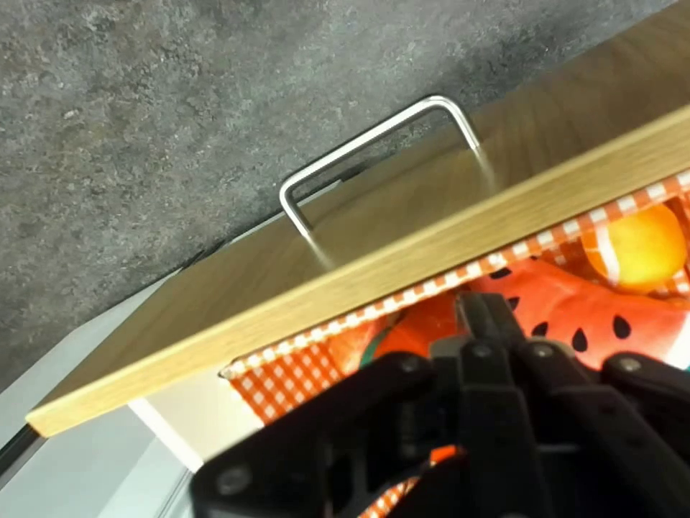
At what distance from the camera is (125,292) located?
1452 millimetres

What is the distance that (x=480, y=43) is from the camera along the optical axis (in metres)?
0.927

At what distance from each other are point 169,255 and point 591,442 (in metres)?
1.351

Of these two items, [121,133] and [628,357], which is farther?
[121,133]

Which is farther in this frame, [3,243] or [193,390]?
[3,243]

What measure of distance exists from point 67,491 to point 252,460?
0.475 meters

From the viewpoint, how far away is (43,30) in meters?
1.141

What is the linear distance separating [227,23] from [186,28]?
0.088 meters

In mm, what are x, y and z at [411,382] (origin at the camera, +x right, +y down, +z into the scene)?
(14, 27, 113)

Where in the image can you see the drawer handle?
(380, 132)

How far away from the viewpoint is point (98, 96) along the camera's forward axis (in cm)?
118.4

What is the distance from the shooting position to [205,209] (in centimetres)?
125.5

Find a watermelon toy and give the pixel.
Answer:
[595, 316]

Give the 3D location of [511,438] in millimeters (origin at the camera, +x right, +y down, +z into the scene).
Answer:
(28, 30, 88)

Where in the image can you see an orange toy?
[642, 247]

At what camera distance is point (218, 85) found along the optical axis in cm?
109.7

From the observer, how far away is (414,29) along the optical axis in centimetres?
94.5

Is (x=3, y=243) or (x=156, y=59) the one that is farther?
(x=3, y=243)

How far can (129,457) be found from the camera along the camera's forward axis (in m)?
0.464

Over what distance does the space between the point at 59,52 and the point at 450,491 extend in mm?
1322
